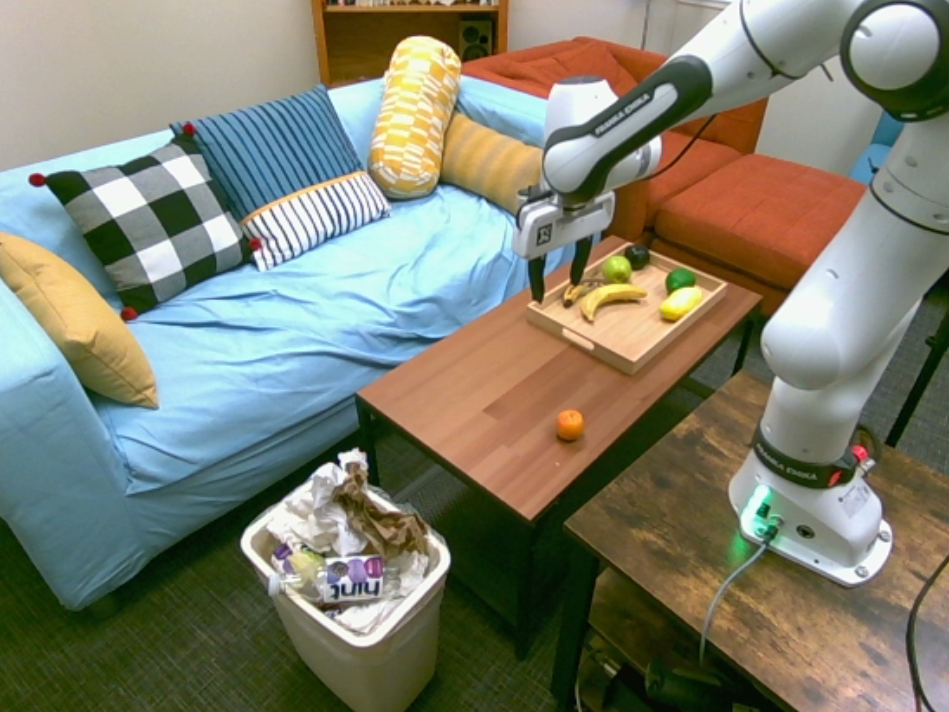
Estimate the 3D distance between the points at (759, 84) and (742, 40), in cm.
5.3
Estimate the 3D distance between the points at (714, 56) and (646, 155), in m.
0.194
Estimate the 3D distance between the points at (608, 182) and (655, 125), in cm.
11.7
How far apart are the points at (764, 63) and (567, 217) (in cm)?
39.5
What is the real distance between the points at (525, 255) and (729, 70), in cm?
39.9
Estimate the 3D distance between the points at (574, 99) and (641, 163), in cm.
13.0
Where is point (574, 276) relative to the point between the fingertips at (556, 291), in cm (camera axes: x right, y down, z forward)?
3.1, -2.7, 1.5
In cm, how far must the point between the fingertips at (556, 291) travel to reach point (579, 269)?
5.4
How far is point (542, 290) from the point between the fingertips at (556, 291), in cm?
5.4
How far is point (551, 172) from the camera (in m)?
0.894
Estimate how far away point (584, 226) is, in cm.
110.0
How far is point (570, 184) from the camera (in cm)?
88.2
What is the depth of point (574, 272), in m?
1.171
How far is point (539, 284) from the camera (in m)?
1.104
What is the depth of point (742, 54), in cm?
73.3
